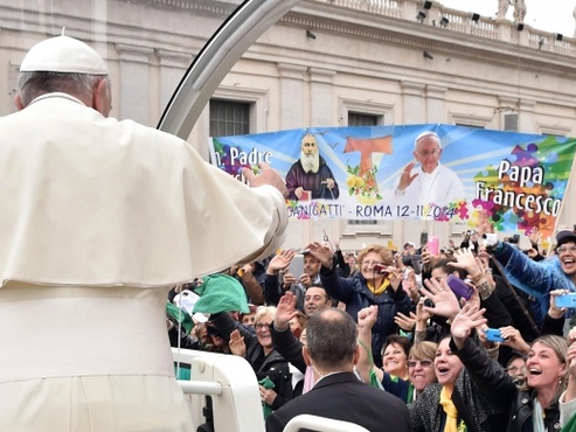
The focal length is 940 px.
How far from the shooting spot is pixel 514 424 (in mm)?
4553

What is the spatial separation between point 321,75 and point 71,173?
24979 millimetres

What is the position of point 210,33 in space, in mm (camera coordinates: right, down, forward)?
(-423, -1002, 5176)

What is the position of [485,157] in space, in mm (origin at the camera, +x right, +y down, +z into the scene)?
(2117, -633, 10122)

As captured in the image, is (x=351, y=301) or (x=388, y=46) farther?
(x=388, y=46)

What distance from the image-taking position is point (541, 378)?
4.44 m

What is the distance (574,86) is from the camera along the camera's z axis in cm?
3511

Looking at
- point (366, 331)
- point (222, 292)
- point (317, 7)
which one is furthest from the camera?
point (317, 7)

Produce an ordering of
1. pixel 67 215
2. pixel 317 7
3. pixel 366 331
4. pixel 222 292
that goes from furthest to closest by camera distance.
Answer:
pixel 317 7 > pixel 222 292 > pixel 366 331 > pixel 67 215

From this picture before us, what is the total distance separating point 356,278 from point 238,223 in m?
5.43

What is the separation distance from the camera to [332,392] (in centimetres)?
373

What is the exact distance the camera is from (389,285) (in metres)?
7.73

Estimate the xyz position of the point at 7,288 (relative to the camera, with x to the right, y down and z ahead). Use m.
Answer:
(-0.73, 0.19, 2.46)

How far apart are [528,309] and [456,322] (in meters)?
2.81

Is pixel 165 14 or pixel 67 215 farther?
pixel 165 14

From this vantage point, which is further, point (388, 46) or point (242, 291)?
point (388, 46)

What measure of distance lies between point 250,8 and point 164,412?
296 cm

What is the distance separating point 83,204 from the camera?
98.1 inches

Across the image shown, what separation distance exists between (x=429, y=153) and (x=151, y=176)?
7.80 metres

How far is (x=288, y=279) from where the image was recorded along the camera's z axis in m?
9.38

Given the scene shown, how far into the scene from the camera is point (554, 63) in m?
34.1

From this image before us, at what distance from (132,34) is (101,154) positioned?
295 centimetres

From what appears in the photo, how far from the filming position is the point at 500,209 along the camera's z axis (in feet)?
33.1
